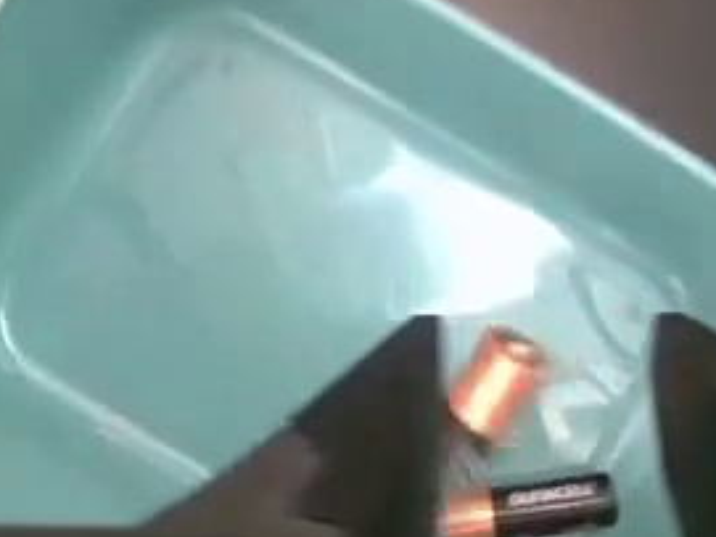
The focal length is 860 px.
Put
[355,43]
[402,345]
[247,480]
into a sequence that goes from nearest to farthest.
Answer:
[247,480]
[402,345]
[355,43]

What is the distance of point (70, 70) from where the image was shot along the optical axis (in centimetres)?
21.7

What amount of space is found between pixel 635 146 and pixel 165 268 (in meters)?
0.13

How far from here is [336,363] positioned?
23.7cm

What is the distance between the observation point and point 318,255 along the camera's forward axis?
0.778 feet

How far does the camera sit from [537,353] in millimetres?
229

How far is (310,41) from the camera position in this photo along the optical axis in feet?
0.77

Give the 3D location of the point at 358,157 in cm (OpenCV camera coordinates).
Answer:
(0.1, -3.1, 23.7)

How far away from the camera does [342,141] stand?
9.34 inches

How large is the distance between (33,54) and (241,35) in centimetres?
5.8

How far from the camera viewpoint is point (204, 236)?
23.7 centimetres

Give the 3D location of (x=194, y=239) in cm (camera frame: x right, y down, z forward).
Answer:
(-4.3, -0.8, 23.7)

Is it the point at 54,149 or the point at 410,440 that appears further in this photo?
the point at 54,149

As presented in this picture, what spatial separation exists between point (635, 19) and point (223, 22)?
12.5 cm

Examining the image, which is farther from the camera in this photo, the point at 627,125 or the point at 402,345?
the point at 627,125

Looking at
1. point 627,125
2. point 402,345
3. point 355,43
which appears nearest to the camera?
point 402,345

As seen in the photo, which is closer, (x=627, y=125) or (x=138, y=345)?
(x=627, y=125)

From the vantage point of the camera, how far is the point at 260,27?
0.782 ft

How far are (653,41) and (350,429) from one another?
0.725ft

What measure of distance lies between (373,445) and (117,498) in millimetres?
175

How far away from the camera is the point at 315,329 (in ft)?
0.78

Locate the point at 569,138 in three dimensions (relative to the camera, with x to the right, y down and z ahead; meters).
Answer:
(0.052, -0.032, 0.205)

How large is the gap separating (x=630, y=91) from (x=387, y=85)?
0.08m
